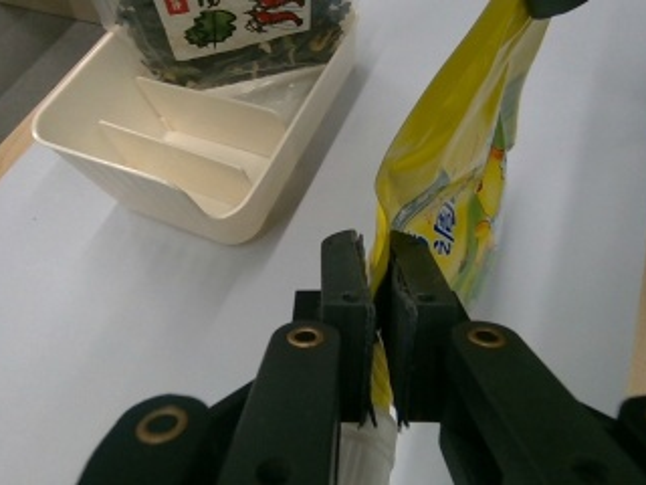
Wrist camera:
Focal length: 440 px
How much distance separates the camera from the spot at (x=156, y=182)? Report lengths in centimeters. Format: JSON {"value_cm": 24.4}
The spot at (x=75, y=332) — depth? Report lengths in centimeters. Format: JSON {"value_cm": 30.5}
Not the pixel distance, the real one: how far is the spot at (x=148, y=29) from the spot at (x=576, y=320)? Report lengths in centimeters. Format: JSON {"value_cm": 32.7}
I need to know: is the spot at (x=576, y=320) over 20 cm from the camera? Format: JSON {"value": true}
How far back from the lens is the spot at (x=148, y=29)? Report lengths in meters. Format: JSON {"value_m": 0.285}
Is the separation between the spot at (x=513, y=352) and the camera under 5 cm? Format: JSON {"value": false}
